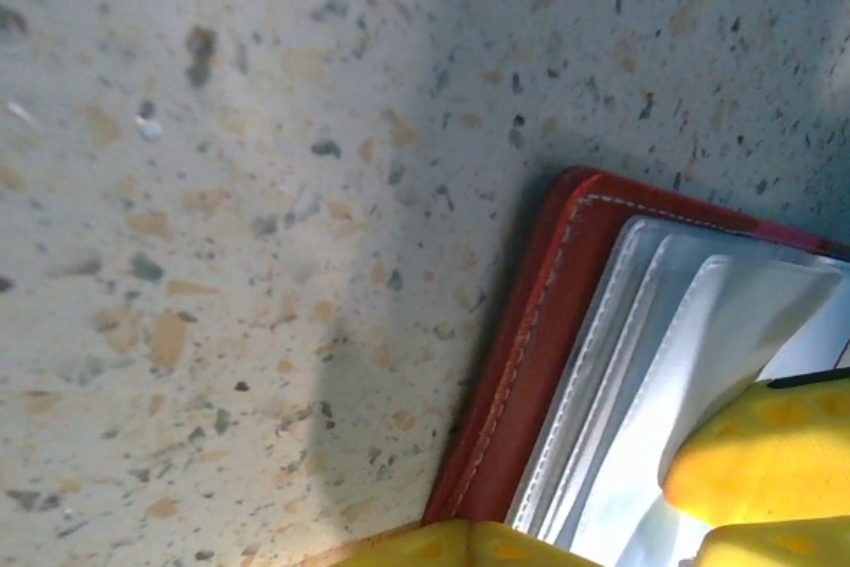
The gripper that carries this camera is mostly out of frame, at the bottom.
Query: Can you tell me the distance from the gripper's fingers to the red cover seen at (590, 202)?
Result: 2.3 in
